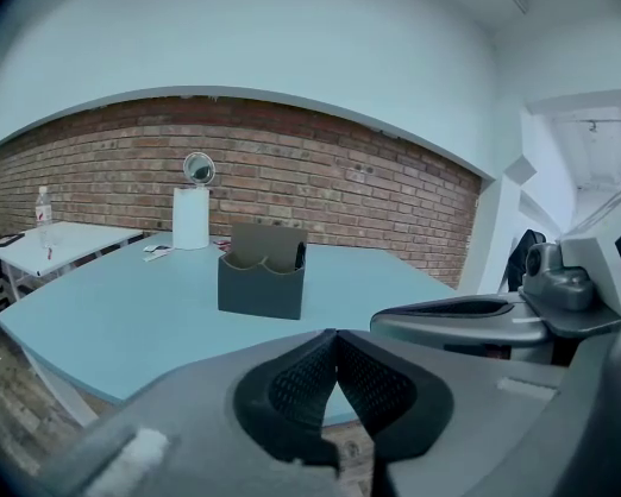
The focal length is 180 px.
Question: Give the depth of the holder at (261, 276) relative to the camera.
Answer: 30.8 cm

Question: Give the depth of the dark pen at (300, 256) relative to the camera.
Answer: 30.5 cm

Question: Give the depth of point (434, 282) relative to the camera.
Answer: 55.8 cm

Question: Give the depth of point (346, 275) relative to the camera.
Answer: 55.9 cm

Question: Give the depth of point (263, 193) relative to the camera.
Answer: 81.0 cm

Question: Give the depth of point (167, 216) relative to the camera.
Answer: 75.5 cm

